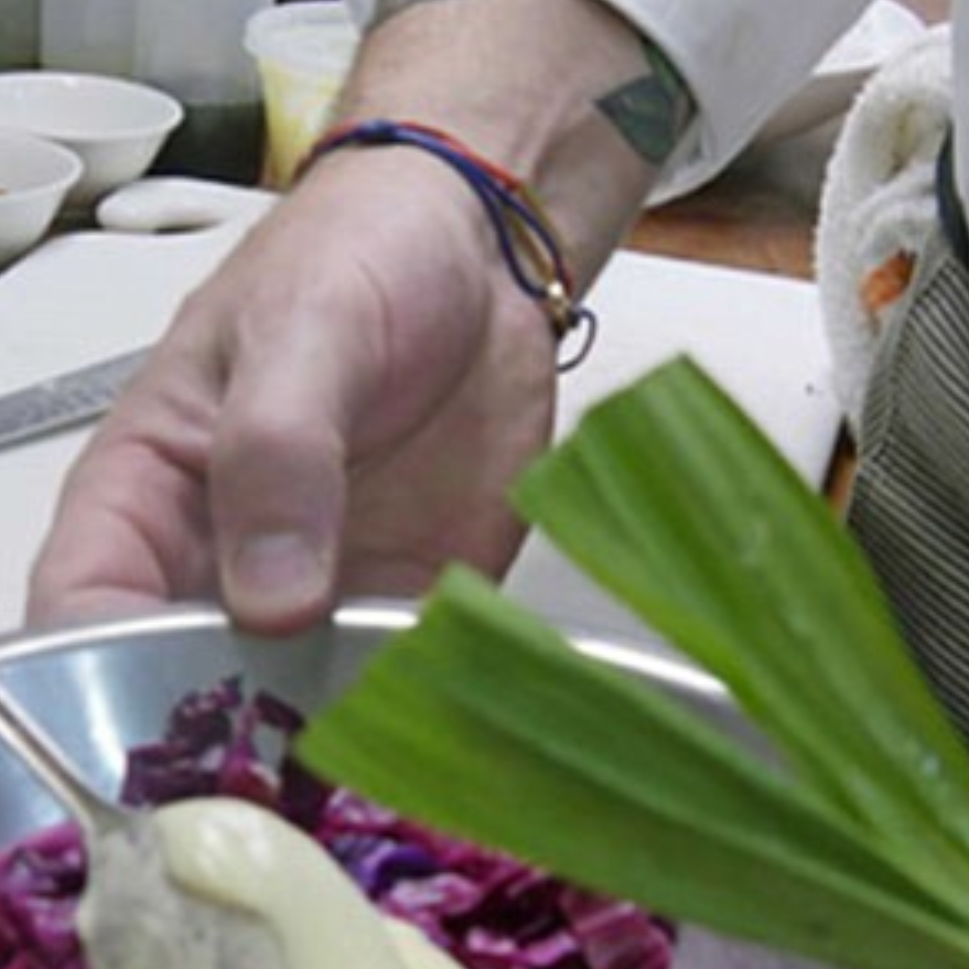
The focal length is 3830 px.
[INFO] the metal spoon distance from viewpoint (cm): 67.0
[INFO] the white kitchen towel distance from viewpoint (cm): 102.1
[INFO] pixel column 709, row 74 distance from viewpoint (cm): 92.2
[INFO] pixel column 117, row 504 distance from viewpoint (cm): 77.2
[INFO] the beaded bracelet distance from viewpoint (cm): 83.6
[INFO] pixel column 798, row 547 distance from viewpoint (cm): 62.7
